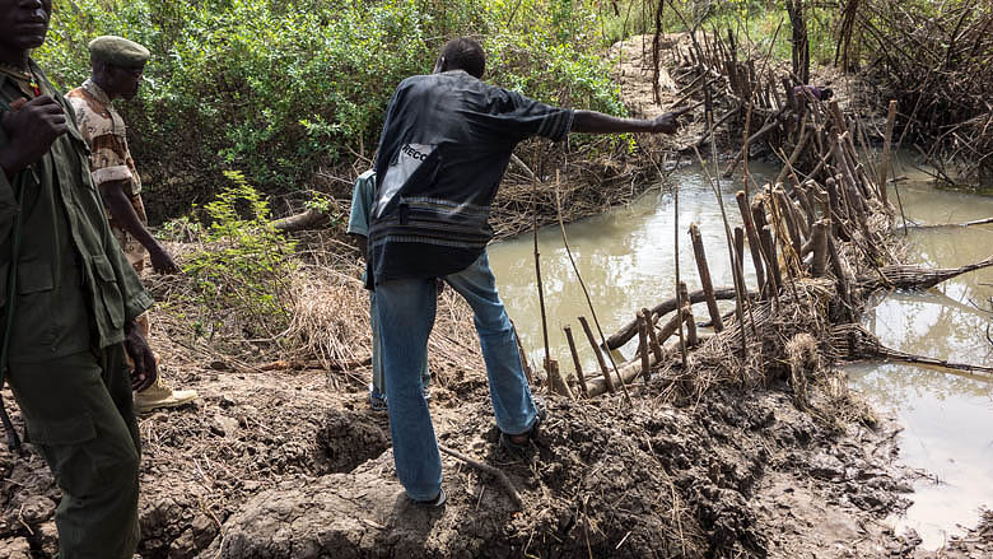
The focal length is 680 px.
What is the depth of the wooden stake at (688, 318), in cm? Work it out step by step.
Opposite edges: (683, 282), (693, 346)
Actual size ≈ 35.8 cm
Size in pixels = √((693 − 683)² + (346 − 282)²) = 65 px
Distance = focal length × actual size / size in pixels = 680 × 35.8 / 65 = 374.5 cm
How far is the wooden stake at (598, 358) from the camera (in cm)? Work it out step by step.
Opposite edges: (582, 316), (612, 392)
Actual size ≈ 41.4 cm
Size in pixels = √((612 − 582)² + (392 − 316)²) = 82 px
Distance = focal length × actual size / size in pixels = 680 × 41.4 / 82 = 343.3 cm
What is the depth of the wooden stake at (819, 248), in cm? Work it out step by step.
Opposite edges: (821, 220), (817, 277)
Actual size ≈ 36.5 cm
Size in pixels = √((821 − 817)² + (277 − 220)²) = 57 px
Distance = focal length × actual size / size in pixels = 680 × 36.5 / 57 = 435.4 cm
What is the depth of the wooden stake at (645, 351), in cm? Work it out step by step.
Opposite edges: (642, 310), (645, 383)
Actual size ≈ 38.2 cm
Size in pixels = √((645 − 642)² + (383 − 310)²) = 73 px
Distance = focal length × actual size / size in pixels = 680 × 38.2 / 73 = 355.8 cm
